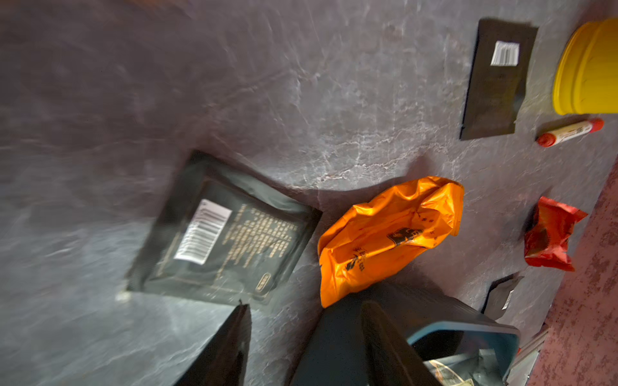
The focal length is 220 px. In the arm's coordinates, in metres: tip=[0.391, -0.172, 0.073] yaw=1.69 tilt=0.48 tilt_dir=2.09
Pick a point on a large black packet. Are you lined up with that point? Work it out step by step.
Large black packet: at (230, 235)
Spot straight below the gripper: (269, 249)
Error right in the picture ~ -0.023 m
Error up in the picture ~ 0.014 m
Picture right, in the arm's axes = (cos(yaw), sin(yaw)) = (cos(1.69), sin(1.69)) = (-0.119, 0.993)
Picture up, in the arm's axes = (-sin(yaw), cos(yaw)) = (-0.993, -0.119)
Move = error right * picture right + error up * picture up = -0.023 * (-0.119, 0.993) + 0.014 * (-0.993, -0.119) = (-0.011, -0.025) m
Target = tip + move = (0.391, -0.172) + (-0.011, -0.025) = (0.380, -0.197) m
Length of the move = sqrt((-0.011)**2 + (-0.025)**2) = 0.027 m
Lined up (within 0.02 m)? 0.027 >= 0.02, so no
